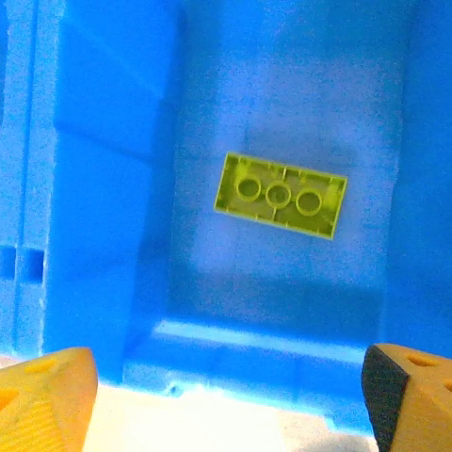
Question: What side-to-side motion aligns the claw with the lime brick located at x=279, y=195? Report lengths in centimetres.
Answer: Estimate: 2.7 centimetres to the right.

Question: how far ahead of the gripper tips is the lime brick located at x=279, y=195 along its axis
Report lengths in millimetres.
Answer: Roughly 114 millimetres.

